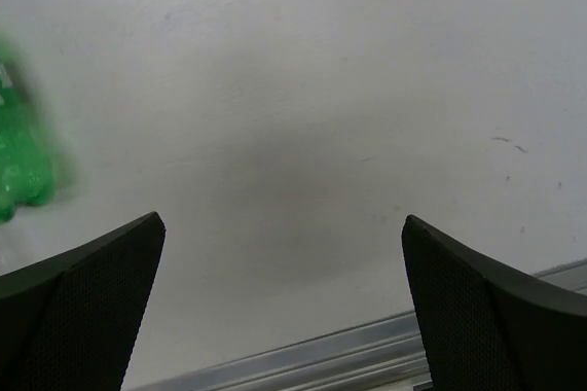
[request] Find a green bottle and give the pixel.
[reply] <0, 145>
